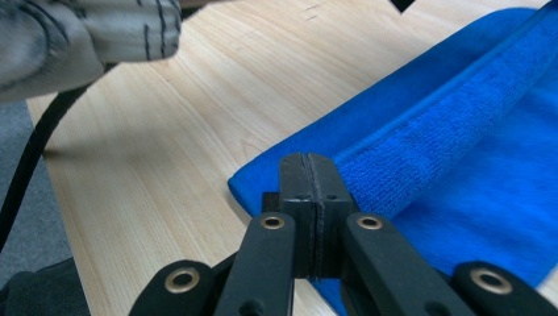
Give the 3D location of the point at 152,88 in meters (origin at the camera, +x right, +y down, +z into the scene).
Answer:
(-0.119, -0.065, 0.269)

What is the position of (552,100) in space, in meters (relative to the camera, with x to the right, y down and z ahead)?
(0.212, -0.044, 0.220)

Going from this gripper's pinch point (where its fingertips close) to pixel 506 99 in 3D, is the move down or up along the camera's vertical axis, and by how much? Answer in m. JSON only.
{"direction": "up", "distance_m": 0.042}

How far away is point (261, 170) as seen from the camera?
0.20 meters

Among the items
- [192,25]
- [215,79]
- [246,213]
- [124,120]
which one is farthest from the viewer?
[192,25]

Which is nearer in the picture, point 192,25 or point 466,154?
point 466,154

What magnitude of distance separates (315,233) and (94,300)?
0.14 m

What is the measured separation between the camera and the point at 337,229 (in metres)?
0.08

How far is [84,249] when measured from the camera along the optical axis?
17.3 centimetres

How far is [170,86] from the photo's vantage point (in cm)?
27.0

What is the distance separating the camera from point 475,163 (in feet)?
0.62

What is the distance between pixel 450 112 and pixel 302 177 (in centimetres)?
11.8

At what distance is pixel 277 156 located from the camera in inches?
8.05

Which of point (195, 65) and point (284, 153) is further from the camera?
point (195, 65)

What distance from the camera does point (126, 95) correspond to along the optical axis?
10.44 inches

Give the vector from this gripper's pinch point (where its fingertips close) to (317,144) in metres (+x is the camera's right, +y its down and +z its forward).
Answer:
(0.020, -0.016, 0.098)

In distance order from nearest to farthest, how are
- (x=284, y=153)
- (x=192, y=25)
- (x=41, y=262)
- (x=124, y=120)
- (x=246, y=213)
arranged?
(x=246, y=213) → (x=284, y=153) → (x=124, y=120) → (x=192, y=25) → (x=41, y=262)

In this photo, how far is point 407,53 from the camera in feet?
0.91

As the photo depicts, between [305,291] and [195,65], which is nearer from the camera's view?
[305,291]

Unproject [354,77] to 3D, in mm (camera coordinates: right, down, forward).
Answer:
(70, -74, 261)

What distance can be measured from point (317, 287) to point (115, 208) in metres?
0.14

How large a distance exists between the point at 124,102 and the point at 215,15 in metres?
0.17

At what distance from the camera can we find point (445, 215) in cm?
16.9

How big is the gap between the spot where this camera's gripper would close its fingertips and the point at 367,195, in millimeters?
34

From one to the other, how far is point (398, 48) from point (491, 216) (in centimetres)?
18.8

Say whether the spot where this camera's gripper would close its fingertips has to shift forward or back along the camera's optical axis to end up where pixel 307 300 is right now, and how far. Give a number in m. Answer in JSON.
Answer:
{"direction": "forward", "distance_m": 0.035}

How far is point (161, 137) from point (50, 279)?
0.14 meters
